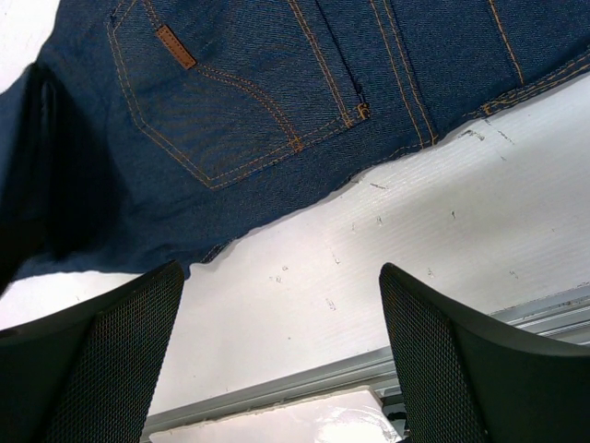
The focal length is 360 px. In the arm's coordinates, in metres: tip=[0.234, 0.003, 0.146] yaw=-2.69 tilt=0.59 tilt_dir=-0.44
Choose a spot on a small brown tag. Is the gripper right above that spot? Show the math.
Small brown tag: pixel (175, 48)
Spot straight below the gripper: (360, 176)
Error right in the image ≈ -0.133 m
Error up in the image ≈ 0.086 m
Image right, in the arm's axes = (cos(yaw), sin(yaw)) = (cos(-2.69), sin(-2.69)) = (-0.900, -0.436)
Image up, in the arm's axes = (-sin(yaw), cos(yaw)) = (0.436, -0.900)
Move = error right · image right + error up · image up = -0.133 · (-0.900, -0.436) + 0.086 · (0.436, -0.900) = (0.157, -0.019) m
Target = tip + move = (0.234, 0.003) + (0.157, -0.019) = (0.391, -0.016) m
Distance to move = √(0.157² + (-0.019)²) = 0.158 m
Lined up (within 0.02 m)? 0.158 ≥ 0.02, so no
